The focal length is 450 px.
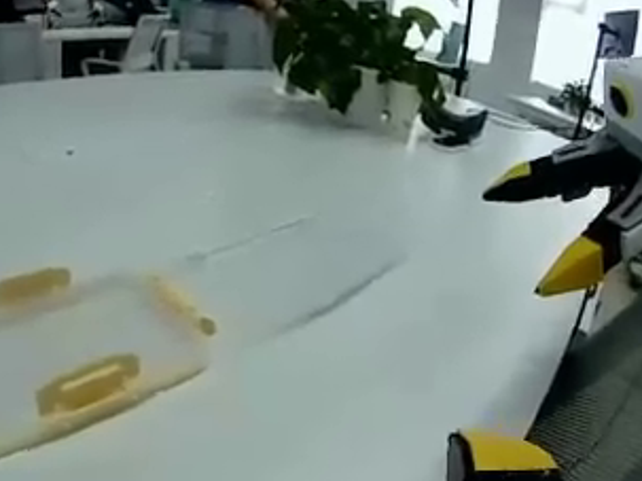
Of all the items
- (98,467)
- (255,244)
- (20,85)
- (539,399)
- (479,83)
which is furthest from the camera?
(479,83)

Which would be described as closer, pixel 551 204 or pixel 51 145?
pixel 51 145

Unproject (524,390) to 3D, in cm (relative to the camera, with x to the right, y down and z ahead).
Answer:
(15.9, 11.1, 30.3)

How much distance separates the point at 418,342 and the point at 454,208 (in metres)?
0.314

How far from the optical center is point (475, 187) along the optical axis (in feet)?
2.340

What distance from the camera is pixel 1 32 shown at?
3.409ft

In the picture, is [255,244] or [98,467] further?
[255,244]

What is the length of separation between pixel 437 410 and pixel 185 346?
0.557ft

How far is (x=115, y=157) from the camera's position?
541 millimetres

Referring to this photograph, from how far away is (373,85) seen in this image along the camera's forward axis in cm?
87.6

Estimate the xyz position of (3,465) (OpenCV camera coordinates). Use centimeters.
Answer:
(-15.0, 11.6, 16.2)

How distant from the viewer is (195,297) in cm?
32.5

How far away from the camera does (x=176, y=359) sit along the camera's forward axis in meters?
0.263

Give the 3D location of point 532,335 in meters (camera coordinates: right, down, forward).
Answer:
(0.195, 0.084, 0.368)

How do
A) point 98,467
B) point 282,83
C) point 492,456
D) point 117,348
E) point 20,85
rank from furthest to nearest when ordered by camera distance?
point 282,83 > point 20,85 > point 117,348 > point 98,467 > point 492,456

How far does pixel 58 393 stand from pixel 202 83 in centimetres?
106.1

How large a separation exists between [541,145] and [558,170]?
1110 mm

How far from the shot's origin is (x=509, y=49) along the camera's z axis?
4911 mm

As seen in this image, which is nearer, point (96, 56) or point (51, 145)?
point (51, 145)

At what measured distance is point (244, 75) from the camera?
52.36 inches

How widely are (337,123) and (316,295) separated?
626 mm

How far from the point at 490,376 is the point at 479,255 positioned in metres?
0.203

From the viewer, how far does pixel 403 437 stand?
0.248 meters
